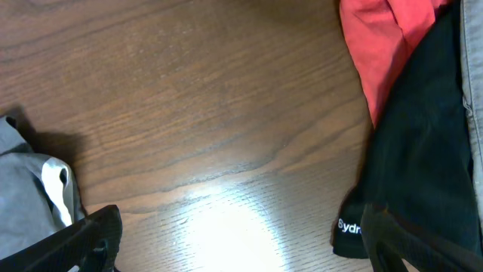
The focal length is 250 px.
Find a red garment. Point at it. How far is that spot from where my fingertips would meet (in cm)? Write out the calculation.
Where the fingertips would meet: pixel (238, 225), depth ≈ 9.5 cm
Red garment: pixel (386, 25), depth ≈ 22.6 cm
Ahead = object depth - fingertip depth = 22.6 - 9.5 = 13.1 cm
Right of the fingertips ≈ 13.8 cm
Down from the fingertips ≈ -13.7 cm
Distance = √(ahead² + right² + down²) = √(13.1² + 13.8² + (-13.7)²) = 23.4 cm
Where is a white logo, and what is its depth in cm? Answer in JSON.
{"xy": [352, 227], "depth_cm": 25.2}
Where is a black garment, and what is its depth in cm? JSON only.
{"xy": [415, 181], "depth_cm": 24.0}
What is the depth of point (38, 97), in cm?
25.1
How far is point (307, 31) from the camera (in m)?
0.235
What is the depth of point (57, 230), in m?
0.258
